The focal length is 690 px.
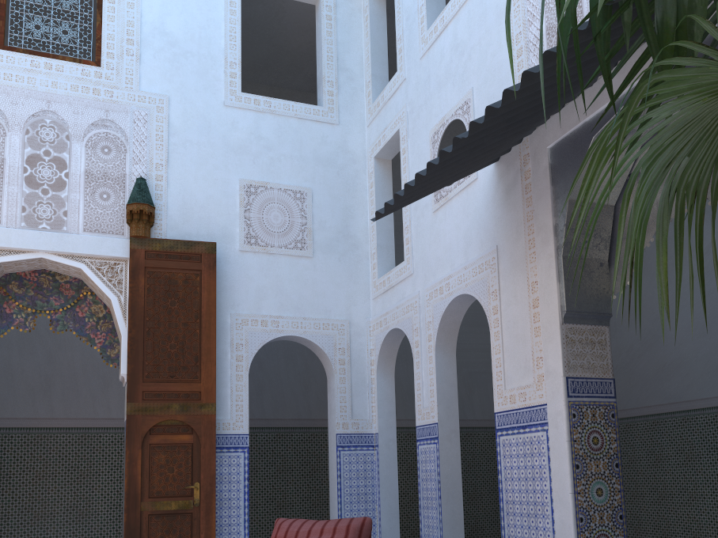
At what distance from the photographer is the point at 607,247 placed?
10.9ft

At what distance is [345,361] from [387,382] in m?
0.36

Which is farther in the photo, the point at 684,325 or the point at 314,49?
the point at 314,49

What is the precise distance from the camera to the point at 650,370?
6925mm

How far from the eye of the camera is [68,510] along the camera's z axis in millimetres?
6216

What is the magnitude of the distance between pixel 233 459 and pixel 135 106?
8.49ft

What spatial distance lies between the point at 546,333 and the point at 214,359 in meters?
2.40

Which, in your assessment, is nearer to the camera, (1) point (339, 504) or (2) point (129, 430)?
(2) point (129, 430)

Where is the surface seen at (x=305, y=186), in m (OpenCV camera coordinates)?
(-0.41, -0.62, 5.47)

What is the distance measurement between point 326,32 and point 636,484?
206 inches

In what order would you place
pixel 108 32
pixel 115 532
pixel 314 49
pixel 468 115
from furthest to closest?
pixel 314 49
pixel 115 532
pixel 108 32
pixel 468 115

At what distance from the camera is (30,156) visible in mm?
4787

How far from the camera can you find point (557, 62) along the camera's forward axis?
194cm

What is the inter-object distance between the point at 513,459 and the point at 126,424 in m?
2.52

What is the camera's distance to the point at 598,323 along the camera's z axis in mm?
3221

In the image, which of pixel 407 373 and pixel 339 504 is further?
pixel 407 373

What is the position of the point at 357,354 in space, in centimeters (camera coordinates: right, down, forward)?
(-1, 64, 523)

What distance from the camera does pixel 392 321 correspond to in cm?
496

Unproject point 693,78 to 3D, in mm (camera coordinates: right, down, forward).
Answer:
(816, -458, 1775)

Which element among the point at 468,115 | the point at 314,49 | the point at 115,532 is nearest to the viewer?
the point at 468,115

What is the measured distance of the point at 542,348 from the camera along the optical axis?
3.27 meters

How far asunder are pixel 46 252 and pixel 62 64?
134cm

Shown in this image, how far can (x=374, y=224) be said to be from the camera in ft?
17.9
